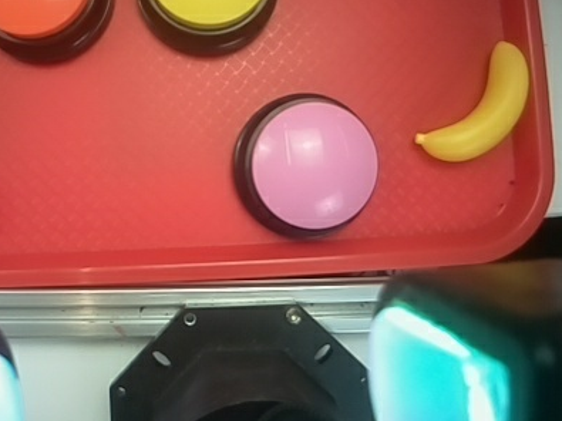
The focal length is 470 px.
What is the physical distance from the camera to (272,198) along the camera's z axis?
0.259m

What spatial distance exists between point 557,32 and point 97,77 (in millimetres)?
311

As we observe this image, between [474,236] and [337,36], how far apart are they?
151 millimetres

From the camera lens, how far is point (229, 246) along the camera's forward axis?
28.7cm

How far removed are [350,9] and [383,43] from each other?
0.030m

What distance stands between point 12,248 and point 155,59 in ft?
0.481

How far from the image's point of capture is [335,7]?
0.969ft

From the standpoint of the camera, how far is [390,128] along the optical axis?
0.303m

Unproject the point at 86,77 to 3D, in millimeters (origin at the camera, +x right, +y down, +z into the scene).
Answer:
(-118, -81, 270)

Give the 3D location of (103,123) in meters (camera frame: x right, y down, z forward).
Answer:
(-0.107, -0.053, 0.273)

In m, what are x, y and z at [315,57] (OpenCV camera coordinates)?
(0.022, -0.095, 0.294)

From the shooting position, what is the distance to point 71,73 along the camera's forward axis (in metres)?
0.268

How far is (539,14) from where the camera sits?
12.52 inches

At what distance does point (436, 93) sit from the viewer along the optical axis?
30.9 centimetres

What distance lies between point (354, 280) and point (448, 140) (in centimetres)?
10.2

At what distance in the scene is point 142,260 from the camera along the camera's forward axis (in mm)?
271

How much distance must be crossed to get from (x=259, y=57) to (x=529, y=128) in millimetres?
177

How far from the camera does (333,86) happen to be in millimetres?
296
